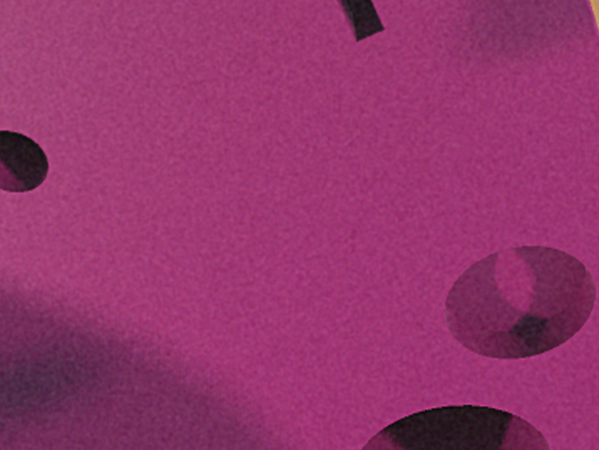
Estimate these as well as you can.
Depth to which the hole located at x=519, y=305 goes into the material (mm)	8
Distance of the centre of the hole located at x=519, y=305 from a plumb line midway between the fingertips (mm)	51
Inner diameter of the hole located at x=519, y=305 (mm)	29
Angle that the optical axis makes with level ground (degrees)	53
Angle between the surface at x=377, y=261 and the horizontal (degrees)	0
